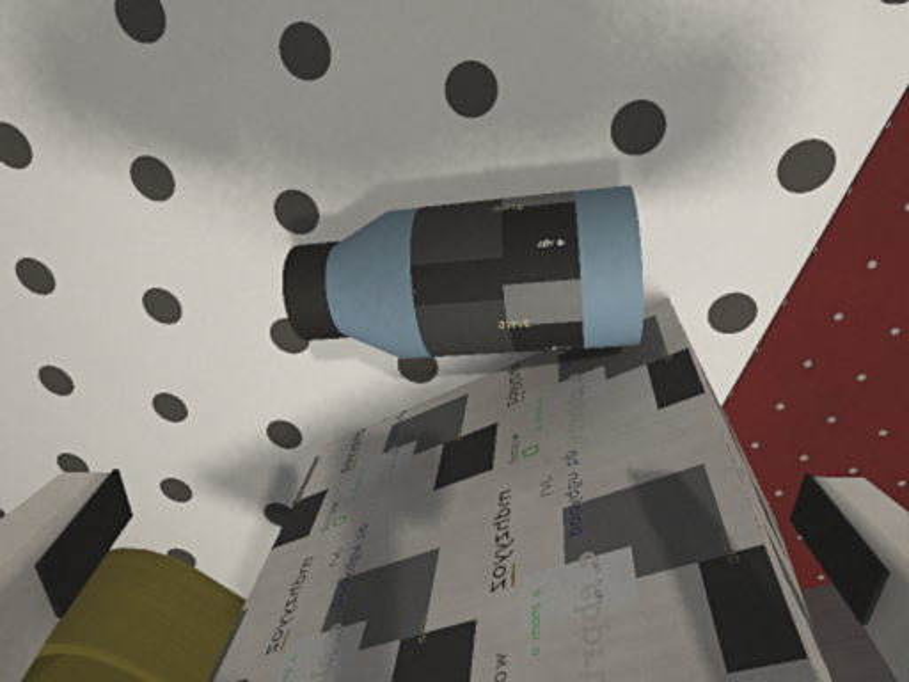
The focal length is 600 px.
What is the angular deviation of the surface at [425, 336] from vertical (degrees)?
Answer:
72
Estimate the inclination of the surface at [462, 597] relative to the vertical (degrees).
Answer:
0
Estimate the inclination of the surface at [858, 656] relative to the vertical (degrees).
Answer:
0
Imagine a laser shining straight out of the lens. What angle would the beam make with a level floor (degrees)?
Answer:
58
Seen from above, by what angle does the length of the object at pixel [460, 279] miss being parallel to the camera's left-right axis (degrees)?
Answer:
9
